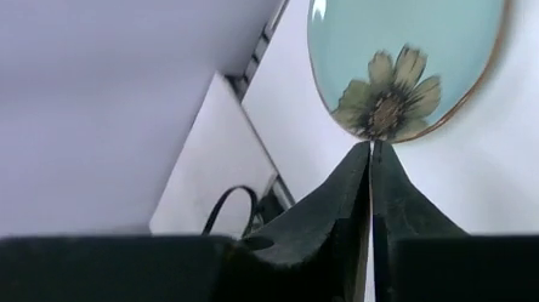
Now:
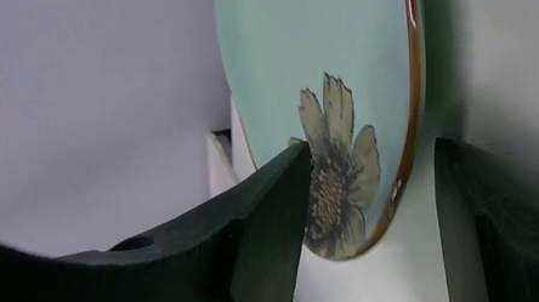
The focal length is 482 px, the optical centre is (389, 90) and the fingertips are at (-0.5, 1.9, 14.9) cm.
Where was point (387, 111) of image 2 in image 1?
[457, 71]
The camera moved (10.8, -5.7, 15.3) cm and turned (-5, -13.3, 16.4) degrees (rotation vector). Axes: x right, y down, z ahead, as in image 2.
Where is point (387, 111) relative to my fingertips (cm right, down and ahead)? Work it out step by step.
In image 1: (457, 71)
Lens distortion: small
Without the rotation = (457, 71) rotated by (5, 13.3, -16.4) degrees = (562, -10)
Parallax in x = 562 - 387 = 175 px
Pixels from centre = 562 - 389 = 173 px
Depth = (focal length × move right - pixels from centre × move ahead) / parallax = (482 × 10.8 - 173 × 15.3) / 175 = (5205.6 - 2646.9) / 175 = 2558.7 / 175 = 14.6 cm
Right of the camera = (x - centre x) × depth / focal length = (387 - 389) × 14.6 / 482 = -0.1 cm
Down from the camera = (y - centre y) × depth / focal length = (111 - 90) × 14.6 / 482 = 0.6 cm
From the fingertips = (right, down, depth) - fingertips = (-0.1, 0.6, 14.6) - (-0.5, 1.9, 14.9) = (0.4, -1.3, -0.3) cm
Between the fingers? maybe
